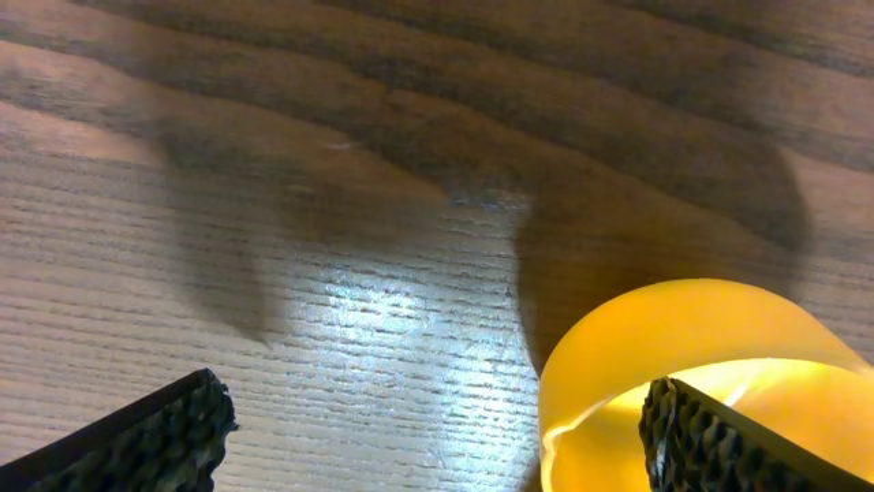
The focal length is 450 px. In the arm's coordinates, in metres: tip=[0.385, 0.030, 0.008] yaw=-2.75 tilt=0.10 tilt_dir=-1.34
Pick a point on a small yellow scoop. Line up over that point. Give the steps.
Small yellow scoop: pixel (717, 334)
Spot straight below the gripper: (435, 354)
Error right in the image ~ 0.047 m
Error up in the image ~ 0.026 m
Image right, in the arm's axes = (cos(yaw), sin(yaw)) = (cos(-2.75), sin(-2.75)) = (-0.924, -0.382)
Image up, in the arm's axes = (-sin(yaw), cos(yaw)) = (0.382, -0.924)
Move = error right * image right + error up * image up = 0.047 * (-0.924, -0.382) + 0.026 * (0.382, -0.924) = (-0.033, -0.042) m
Goal = tip + move = (0.385, 0.030) + (-0.033, -0.042) = (0.352, -0.012) m
Length of the move = sqrt((-0.033)**2 + (-0.042)**2) = 0.053 m
Lined up to begin with (within 0.02 m)? 0.053 >= 0.02, so no
